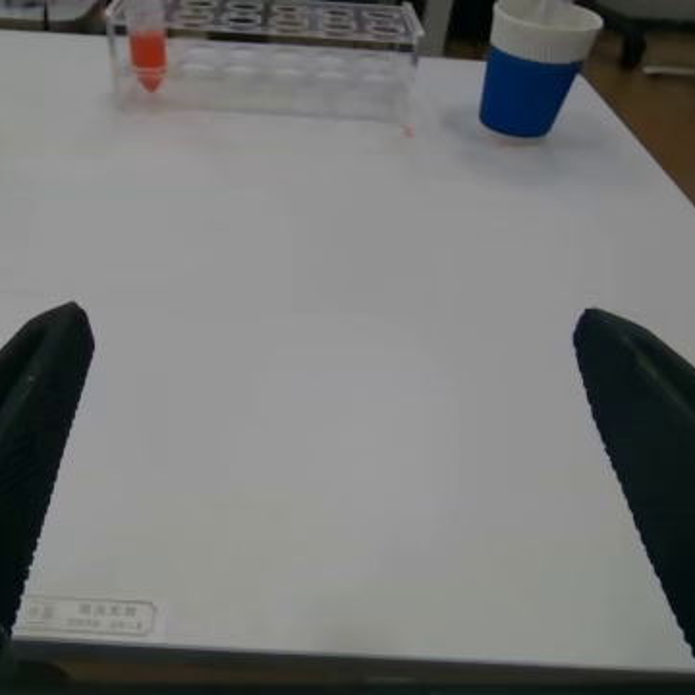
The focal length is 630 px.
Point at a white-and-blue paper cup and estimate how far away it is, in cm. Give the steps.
Location: (537, 51)
Endpoints: (486, 62), (574, 75)
Apparent span = √((574 − 486)² + (75 − 62)²) = 89 px
Physical span ≈ 6.4 cm
Depth = focal length × physical span ÷ apparent span = 630 × 6.4 ÷ 89 = 45.3 cm
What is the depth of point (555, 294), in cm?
36.4
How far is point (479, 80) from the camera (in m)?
0.595
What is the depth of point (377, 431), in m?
0.284
